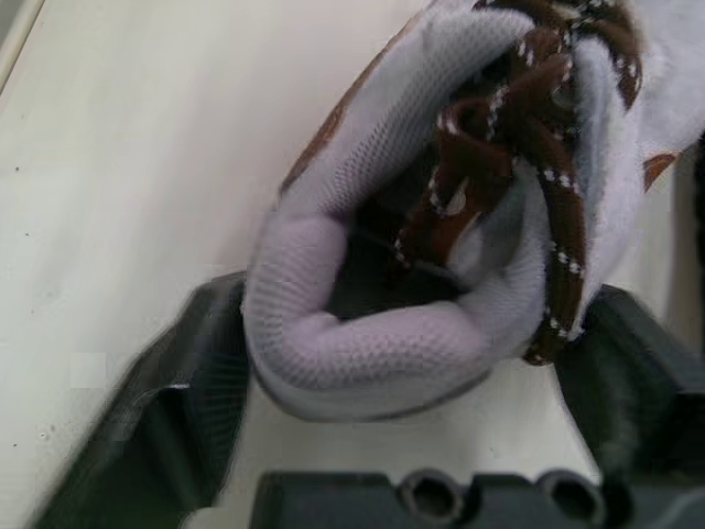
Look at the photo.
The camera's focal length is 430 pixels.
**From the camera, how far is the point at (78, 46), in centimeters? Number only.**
13.3

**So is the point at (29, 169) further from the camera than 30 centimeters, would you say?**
no

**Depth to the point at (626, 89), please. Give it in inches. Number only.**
2.6

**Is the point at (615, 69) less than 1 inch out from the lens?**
no

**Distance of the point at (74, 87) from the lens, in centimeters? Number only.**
13.0

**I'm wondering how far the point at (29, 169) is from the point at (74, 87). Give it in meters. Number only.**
0.029

